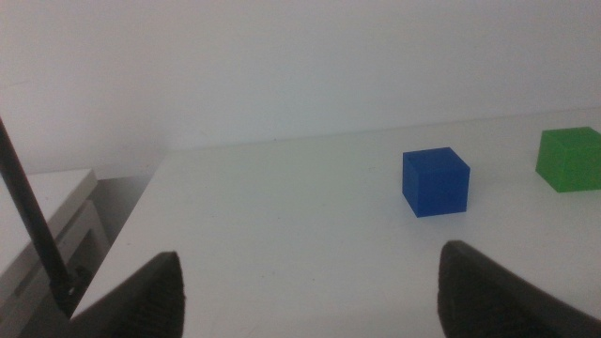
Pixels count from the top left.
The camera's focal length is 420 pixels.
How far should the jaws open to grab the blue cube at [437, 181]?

Probably around 69 mm.

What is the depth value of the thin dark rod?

Looks like 432 mm.

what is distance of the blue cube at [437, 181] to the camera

Close to 421 mm.

